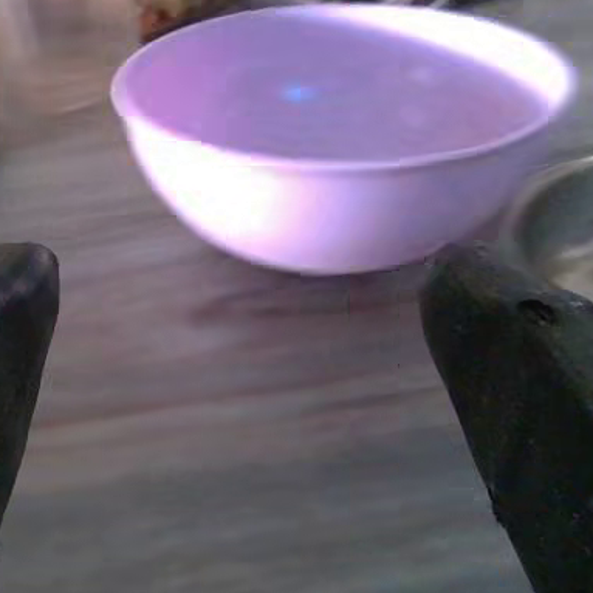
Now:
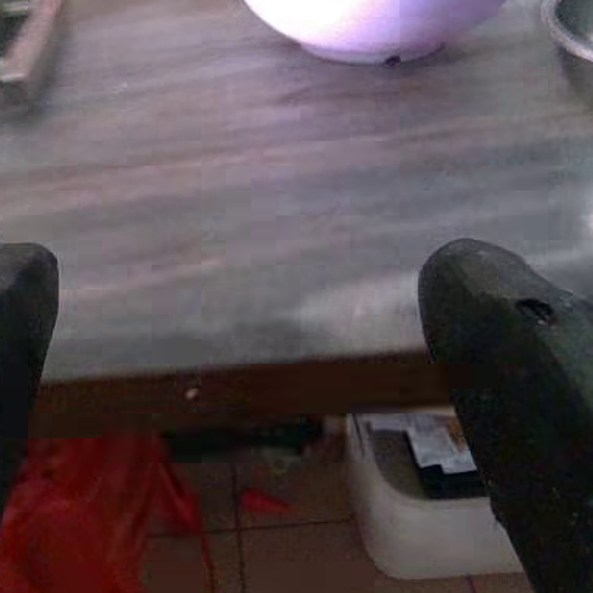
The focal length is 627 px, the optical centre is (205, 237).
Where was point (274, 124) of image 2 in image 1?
[182, 362]
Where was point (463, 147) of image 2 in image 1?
[405, 425]
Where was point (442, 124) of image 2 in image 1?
[384, 376]
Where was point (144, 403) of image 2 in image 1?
out of view
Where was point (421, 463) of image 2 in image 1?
hidden
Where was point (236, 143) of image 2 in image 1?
[130, 394]
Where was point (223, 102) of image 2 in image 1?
[130, 315]
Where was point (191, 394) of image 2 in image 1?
out of view
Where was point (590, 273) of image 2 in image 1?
out of view
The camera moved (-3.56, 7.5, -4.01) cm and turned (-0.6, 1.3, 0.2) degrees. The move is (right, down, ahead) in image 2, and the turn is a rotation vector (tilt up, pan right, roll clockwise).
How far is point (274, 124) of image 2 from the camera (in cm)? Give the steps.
Same point in image 1: (182, 362)
Lens distortion: small
Corrected for the turn = (182, 362) rotated by (0.6, -1.3, -0.2) degrees = (168, 355)
Parallax in y = 355 - 124 = 231 px
Pixels from centre = 355 - 237 = 118 px
Depth = (focal length × move down - pixels from centre × move ahead) / parallax = (627 × 7.5 - 118 × (-4.01)) / 231 = (4702.5 - (-473.18)) / 231 = 5175.68 / 231 = 22.4 cm
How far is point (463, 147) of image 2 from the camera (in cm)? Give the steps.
Same point in image 1: (405, 425)
Lens distortion: small
Corrected for the turn = (405, 425) rotated by (0.6, -1.3, -0.2) degrees = (389, 416)
Parallax in y = 416 - 147 = 269 px
Pixels from centre = 416 - 237 = 179 px
Depth = (focal length × move down - pixels from centre × move ahead) / parallax = (627 × 7.5 - 179 × (-4.01)) / 269 = (4702.5 - (-717.79)) / 269 = 5420.29 / 269 = 20.1 cm
